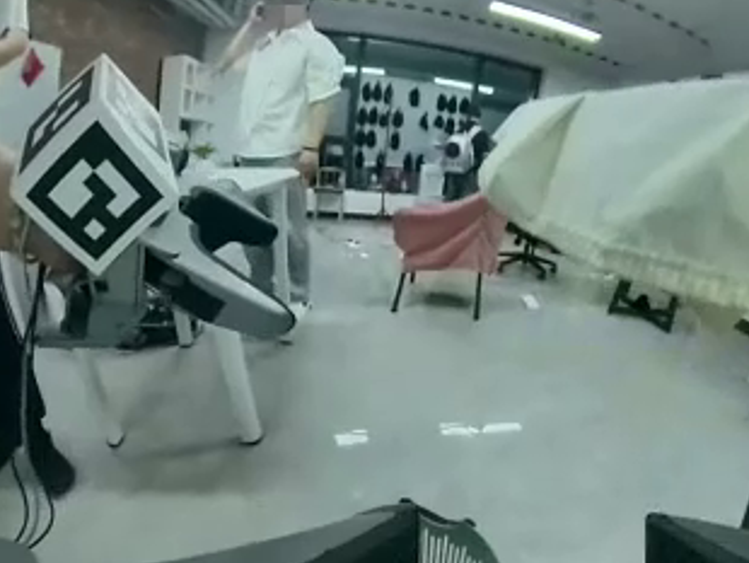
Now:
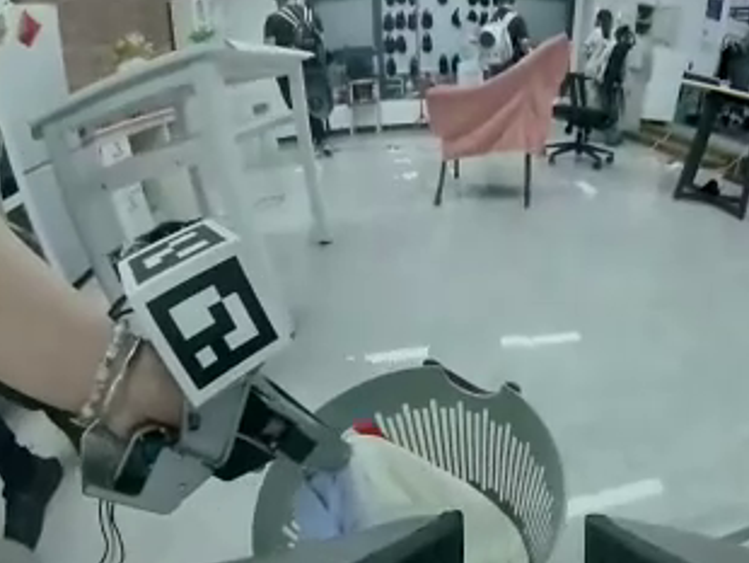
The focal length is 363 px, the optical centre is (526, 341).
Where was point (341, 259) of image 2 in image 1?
[301, 360]
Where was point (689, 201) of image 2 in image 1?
[622, 315]
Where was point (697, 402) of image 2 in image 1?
[618, 513]
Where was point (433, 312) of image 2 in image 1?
[391, 427]
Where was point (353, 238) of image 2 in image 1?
[314, 339]
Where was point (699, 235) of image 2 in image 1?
[629, 348]
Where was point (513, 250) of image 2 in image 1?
[463, 365]
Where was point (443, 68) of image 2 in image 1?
[407, 166]
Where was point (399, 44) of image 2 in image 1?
[369, 139]
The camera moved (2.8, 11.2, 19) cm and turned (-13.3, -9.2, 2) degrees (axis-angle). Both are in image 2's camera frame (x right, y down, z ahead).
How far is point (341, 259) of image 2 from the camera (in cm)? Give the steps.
In image 1: (301, 360)
Lens distortion: too large to triangulate
Depth ~ 138.2 cm
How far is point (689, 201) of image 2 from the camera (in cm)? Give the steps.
In image 1: (622, 315)
Lens distortion: too large to triangulate
Depth ~ 231.4 cm
